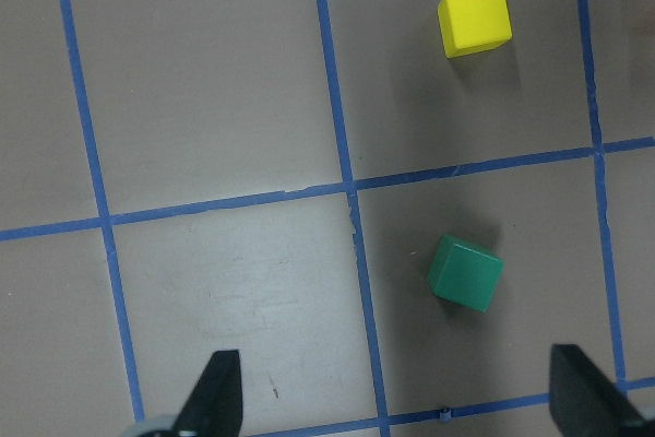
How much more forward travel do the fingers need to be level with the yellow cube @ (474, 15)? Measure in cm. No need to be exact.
29 centimetres
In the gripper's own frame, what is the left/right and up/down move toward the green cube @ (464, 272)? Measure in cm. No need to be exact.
9 centimetres right, then 6 centimetres down
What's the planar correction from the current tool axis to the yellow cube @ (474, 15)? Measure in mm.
91 millimetres right, then 165 millimetres up
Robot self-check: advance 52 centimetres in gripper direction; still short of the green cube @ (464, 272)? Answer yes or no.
no
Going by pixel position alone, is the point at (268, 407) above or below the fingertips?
below
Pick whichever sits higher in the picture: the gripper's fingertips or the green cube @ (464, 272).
the green cube @ (464, 272)
